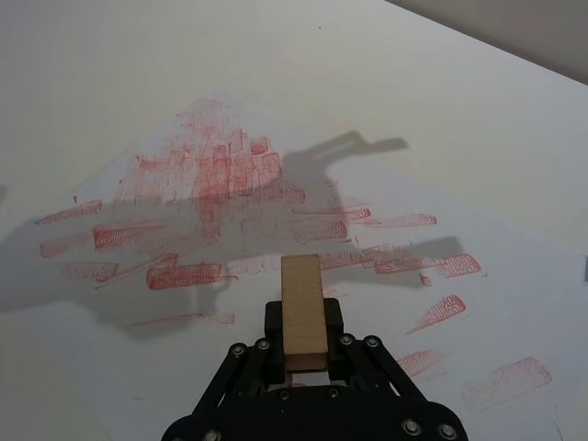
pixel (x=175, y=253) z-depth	20.7 cm
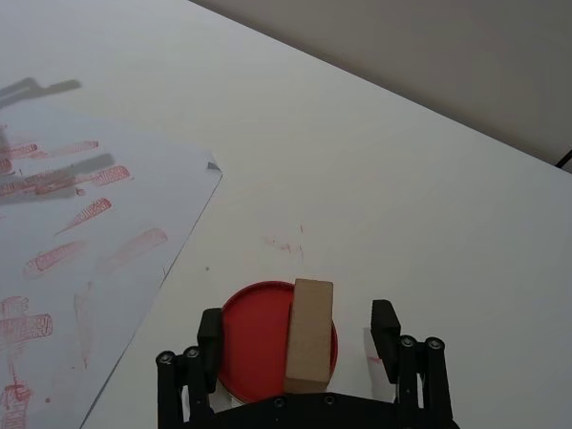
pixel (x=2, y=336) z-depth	19.0 cm
